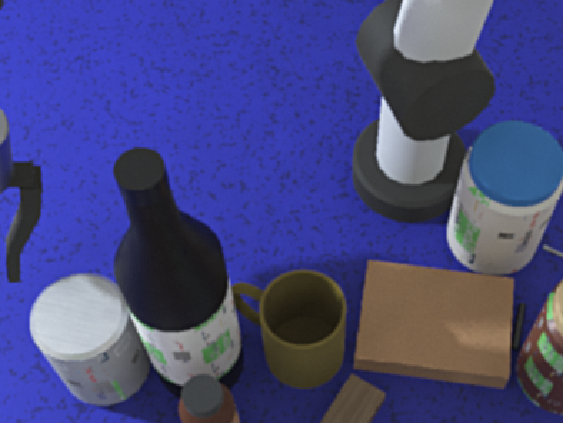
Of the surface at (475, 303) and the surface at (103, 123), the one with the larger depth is the surface at (103, 123).
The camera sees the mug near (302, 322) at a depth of 0.799 m.
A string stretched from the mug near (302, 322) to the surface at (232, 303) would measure 0.132 m.
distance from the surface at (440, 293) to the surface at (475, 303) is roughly 0.031 m
